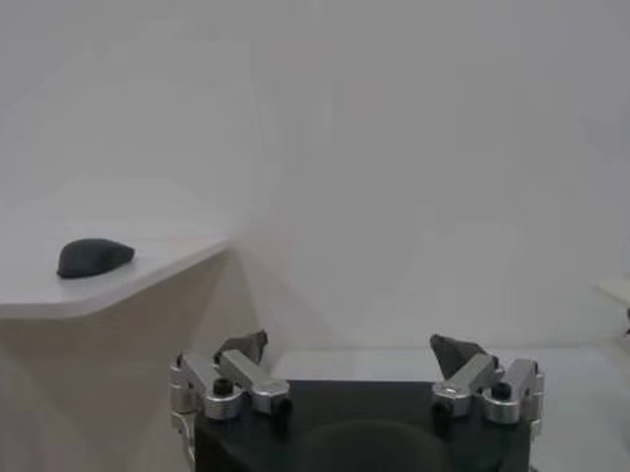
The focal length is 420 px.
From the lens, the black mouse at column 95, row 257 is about 0.52m away.
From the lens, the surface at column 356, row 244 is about 0.68m away.
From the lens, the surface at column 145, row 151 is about 0.71m away.
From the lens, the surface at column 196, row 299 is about 0.75m away.
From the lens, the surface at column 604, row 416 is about 0.47m away.
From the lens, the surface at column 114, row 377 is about 0.81m away.
